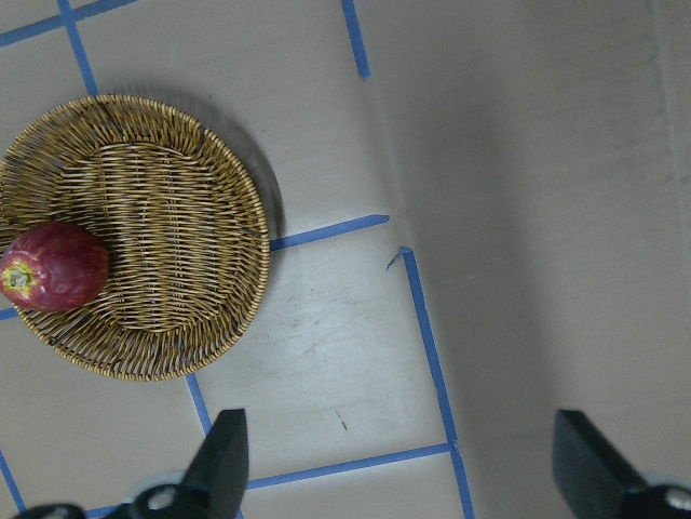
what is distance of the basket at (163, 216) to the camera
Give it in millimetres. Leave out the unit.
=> 463
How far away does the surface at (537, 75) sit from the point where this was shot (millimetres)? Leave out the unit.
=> 421
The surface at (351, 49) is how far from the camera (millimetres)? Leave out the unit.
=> 426
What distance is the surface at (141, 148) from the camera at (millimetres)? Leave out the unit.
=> 451
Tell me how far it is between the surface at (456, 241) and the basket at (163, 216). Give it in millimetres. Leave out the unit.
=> 268
